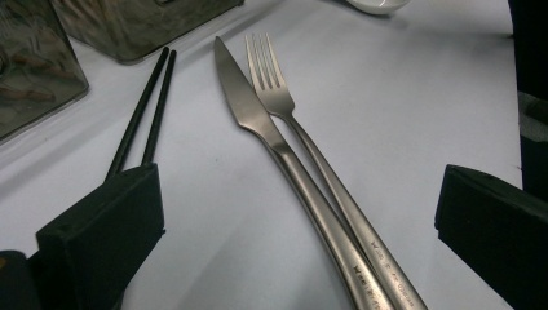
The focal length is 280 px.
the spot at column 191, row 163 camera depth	15cm
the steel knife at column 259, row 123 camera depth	17cm
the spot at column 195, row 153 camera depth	16cm
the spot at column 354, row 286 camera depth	12cm
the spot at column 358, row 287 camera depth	12cm
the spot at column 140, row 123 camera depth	17cm
